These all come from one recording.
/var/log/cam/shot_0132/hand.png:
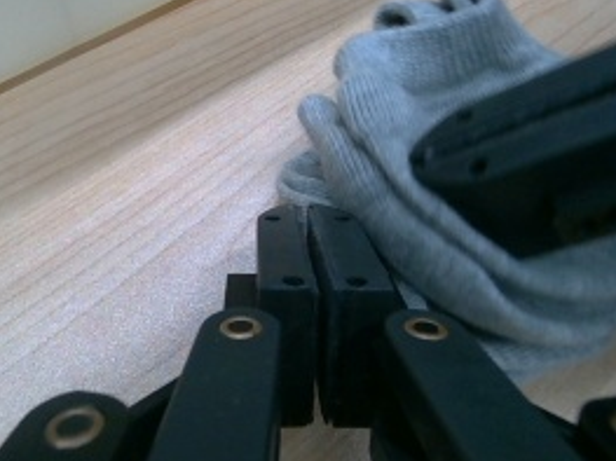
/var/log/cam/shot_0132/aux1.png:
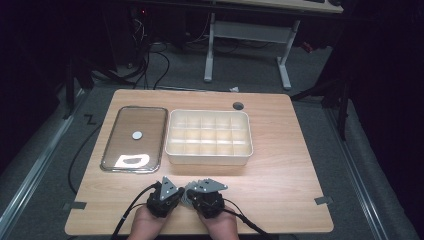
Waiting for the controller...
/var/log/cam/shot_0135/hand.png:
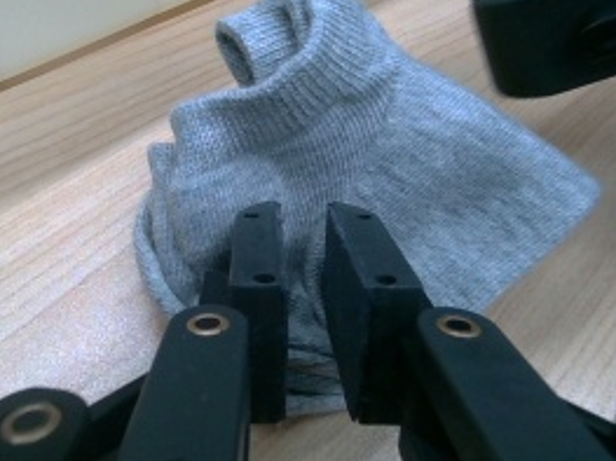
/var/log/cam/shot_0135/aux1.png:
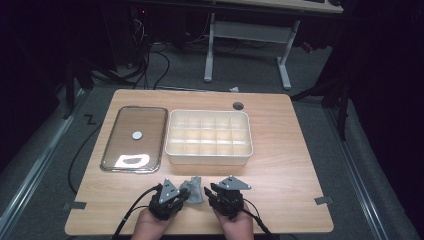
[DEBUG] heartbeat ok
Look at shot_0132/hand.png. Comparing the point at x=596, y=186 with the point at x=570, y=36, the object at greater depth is the point at x=570, y=36.
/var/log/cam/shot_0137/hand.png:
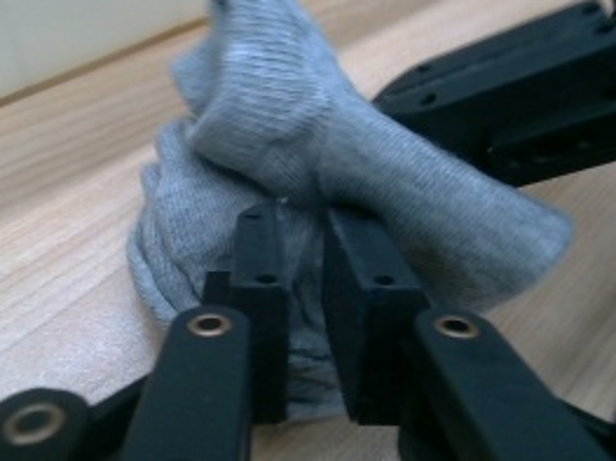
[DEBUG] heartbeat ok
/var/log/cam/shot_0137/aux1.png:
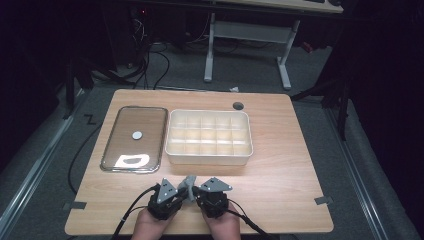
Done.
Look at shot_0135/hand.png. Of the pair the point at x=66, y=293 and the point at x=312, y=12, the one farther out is the point at x=66, y=293.
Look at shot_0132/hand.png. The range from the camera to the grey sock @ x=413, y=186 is 8cm.
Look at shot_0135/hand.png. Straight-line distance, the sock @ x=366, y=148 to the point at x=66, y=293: 8cm.
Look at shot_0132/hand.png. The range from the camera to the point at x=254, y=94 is 14cm.
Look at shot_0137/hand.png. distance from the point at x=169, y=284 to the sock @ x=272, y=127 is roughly 4cm
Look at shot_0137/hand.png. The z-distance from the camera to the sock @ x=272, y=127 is 8cm.
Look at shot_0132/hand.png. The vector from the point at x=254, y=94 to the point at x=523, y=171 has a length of 9cm.
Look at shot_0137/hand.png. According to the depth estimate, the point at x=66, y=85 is 16cm from the camera.
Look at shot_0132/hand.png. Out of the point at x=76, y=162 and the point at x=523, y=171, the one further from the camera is the point at x=76, y=162.
